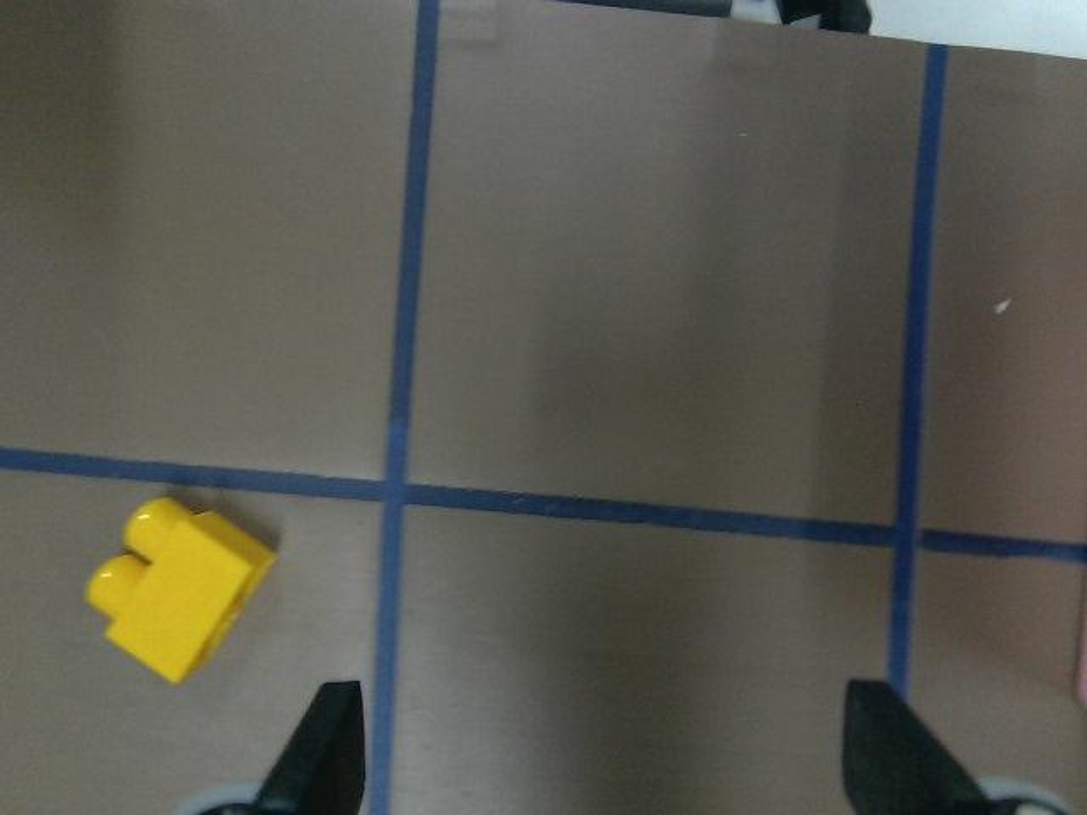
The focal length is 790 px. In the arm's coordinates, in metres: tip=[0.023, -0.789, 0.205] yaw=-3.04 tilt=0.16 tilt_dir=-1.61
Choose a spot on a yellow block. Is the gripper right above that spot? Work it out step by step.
Yellow block: pixel (172, 595)
Spot straight below the gripper: (569, 551)
Offset right in the picture ≈ -0.172 m
Offset up in the picture ≈ -0.011 m
Picture right, in the arm's axes = (cos(yaw), sin(yaw)) = (cos(-3.04), sin(-3.04)) = (-0.995, -0.101)
Picture up, in the arm's axes = (-sin(yaw), cos(yaw)) = (0.101, -0.995)
Move = offset right · picture right + offset up · picture up = -0.172 · (-0.995, -0.101) + (-0.011) · (0.101, -0.995) = (0.170, 0.028) m
Goal = tip + move = (0.023, -0.789) + (0.170, 0.028) = (0.193, -0.761) m
Distance to move = √(0.170² + 0.028²) = 0.172 m
Lined up (within 0.02 m)? 0.172 ≥ 0.02, so no
